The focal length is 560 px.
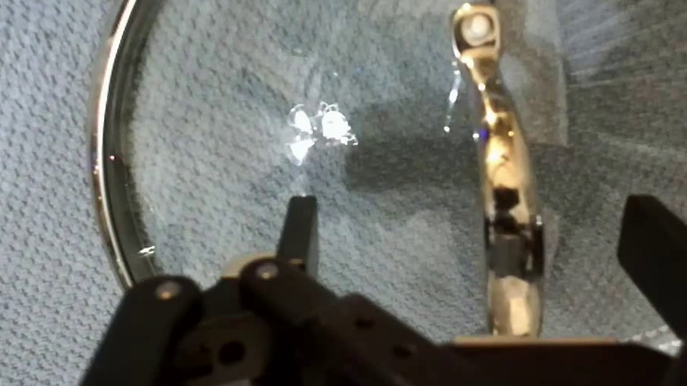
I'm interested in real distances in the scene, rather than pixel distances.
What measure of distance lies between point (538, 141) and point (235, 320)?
0.131 m

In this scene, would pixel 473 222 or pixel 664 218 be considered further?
pixel 473 222

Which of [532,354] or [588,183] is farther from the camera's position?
[588,183]

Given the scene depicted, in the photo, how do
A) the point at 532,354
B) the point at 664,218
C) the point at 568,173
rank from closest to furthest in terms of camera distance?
the point at 532,354 < the point at 664,218 < the point at 568,173

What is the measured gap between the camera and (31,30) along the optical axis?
0.189 metres

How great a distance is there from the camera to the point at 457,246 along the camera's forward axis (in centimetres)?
21.2

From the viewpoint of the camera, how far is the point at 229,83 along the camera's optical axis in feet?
0.628

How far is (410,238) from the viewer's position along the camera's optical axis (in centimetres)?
21.1

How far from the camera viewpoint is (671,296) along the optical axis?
13.3 centimetres

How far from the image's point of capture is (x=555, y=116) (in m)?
0.194

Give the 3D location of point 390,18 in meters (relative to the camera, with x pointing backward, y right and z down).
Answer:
(-0.184, 0.016, -0.058)

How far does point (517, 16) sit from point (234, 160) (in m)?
0.109

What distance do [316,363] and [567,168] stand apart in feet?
0.463

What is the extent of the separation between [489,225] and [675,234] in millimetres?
44

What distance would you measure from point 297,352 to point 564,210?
0.141 metres

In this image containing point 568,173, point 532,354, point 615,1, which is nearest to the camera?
point 532,354

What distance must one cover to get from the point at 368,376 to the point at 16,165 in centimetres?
17.3

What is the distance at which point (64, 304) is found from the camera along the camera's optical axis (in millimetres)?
222

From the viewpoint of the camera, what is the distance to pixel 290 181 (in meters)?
0.203

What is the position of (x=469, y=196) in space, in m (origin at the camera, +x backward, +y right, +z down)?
(-0.205, 0.046, 0.001)

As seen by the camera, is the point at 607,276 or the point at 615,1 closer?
the point at 615,1

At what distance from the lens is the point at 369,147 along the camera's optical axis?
19.9cm

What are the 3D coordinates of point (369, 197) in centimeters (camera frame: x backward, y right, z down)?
(-20.5, 0.9, 0.2)
